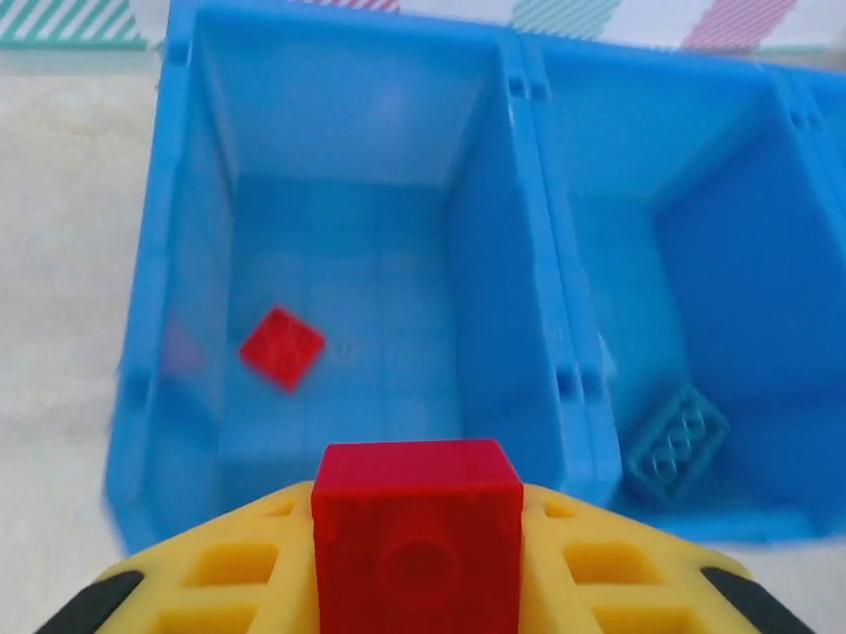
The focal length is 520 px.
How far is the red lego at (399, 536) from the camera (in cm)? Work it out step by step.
Physical size ≈ 2.8 cm
Edge pixels: (313, 536), (520, 536)
Size in the image = 520 - 313 = 207 px
Distance from the camera = focal length · physical size / size in the image = 520 · 2.8 / 207 = 7.0 cm
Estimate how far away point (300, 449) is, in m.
0.26
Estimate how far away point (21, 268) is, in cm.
26.8
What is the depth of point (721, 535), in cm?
23.5
